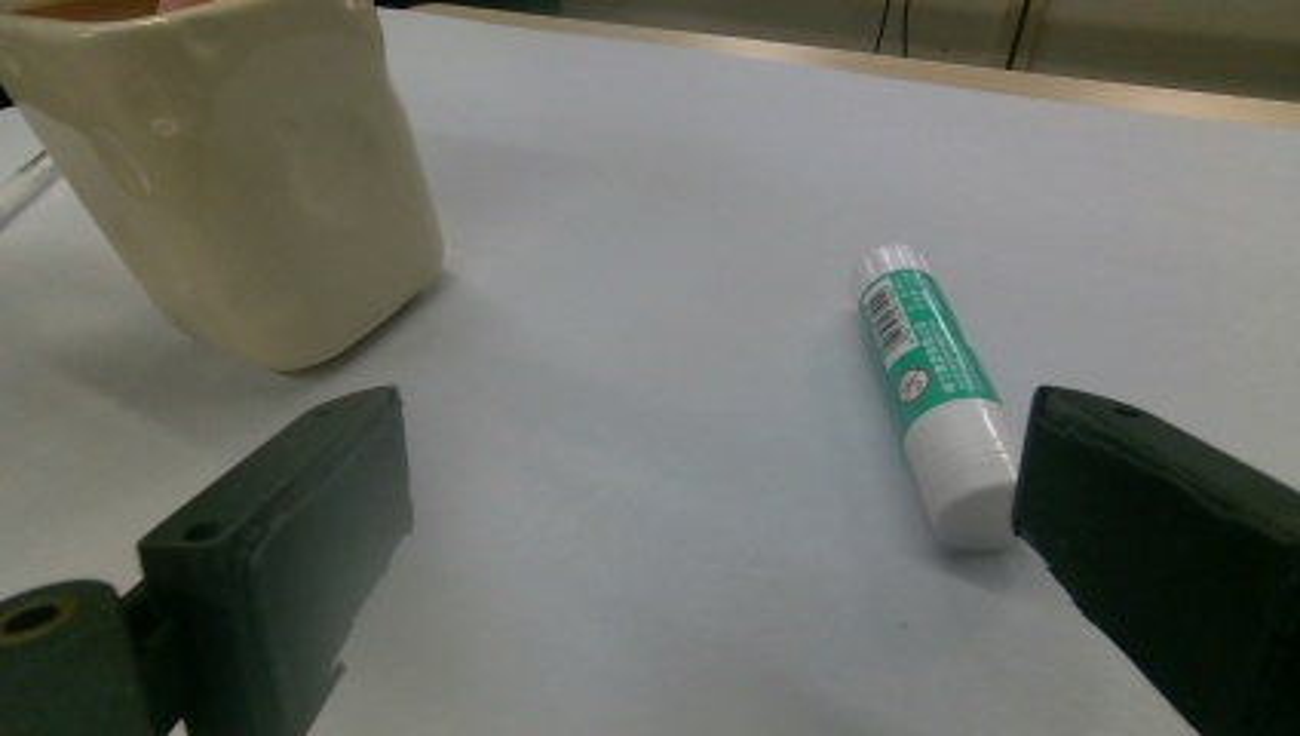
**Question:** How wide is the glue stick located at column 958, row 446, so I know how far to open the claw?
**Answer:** 0.023 m

